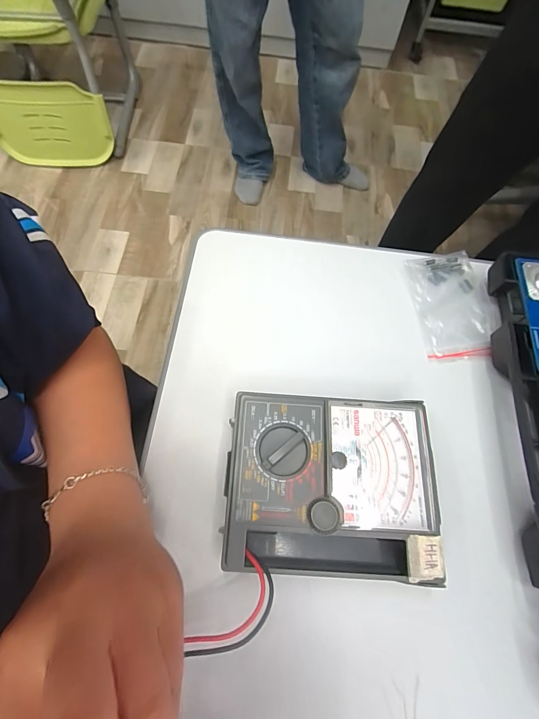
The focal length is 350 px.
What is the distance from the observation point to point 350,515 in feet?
0.796

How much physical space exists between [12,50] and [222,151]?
0.914 meters

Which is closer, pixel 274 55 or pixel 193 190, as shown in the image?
pixel 193 190

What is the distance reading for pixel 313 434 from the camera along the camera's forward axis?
0.847ft

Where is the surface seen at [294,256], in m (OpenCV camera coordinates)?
(0.026, -0.107, 0.362)

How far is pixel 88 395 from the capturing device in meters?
0.266

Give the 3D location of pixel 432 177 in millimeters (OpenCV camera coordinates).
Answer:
(289, -323, 615)

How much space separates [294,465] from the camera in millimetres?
250

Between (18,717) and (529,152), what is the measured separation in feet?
2.490

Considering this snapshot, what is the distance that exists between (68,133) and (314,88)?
31.87 inches

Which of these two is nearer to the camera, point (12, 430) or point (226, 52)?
point (12, 430)

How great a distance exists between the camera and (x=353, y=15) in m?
0.736

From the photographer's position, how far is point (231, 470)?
9.86 inches

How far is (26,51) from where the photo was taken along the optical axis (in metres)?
1.305

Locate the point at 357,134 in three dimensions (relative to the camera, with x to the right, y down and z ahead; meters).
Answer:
(0.321, -0.816, 1.261)

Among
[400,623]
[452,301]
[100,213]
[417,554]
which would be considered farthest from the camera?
[100,213]

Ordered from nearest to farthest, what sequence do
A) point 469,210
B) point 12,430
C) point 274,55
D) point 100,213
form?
point 12,430
point 469,210
point 100,213
point 274,55

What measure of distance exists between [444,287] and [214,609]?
34.3 centimetres

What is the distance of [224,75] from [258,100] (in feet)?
0.382

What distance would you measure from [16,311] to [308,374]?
0.224 m

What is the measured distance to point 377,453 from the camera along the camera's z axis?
0.259 metres

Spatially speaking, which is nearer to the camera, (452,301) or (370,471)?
(370,471)

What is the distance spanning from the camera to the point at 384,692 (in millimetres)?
231
